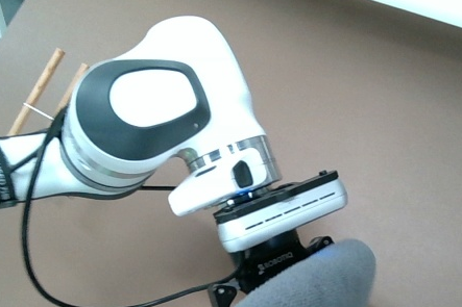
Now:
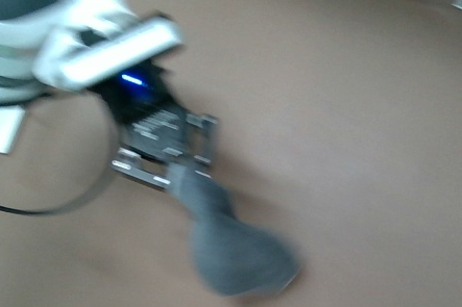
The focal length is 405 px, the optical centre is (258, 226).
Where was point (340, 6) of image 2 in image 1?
[436, 79]
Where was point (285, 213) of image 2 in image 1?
hidden
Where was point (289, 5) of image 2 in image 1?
[379, 74]
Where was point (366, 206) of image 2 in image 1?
[454, 299]
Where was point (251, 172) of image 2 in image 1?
hidden
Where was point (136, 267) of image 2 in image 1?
out of view
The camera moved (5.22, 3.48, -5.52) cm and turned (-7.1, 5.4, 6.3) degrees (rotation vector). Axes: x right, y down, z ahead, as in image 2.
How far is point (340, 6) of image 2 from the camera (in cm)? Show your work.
Same point in image 1: (436, 79)
Lens distortion: small
Without the rotation = (436, 79) rotated by (7.1, -5.4, -6.3) degrees = (381, 8)
Disparity in x = 381 - 340 = 41 px
Pixels from centre = 381 - 258 = 123 px
Depth = (focal length * move right - pixels from centre * move ahead) / disparity = (405 * 5.22 - 123 * (-5.52)) / 41 = (2114.1 - (-678.96)) / 41 = 2793.06 / 41 = 68.1 cm
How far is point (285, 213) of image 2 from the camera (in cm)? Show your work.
Same point in image 1: hidden, so can't triangulate
Estimated depth: about 67.6 cm
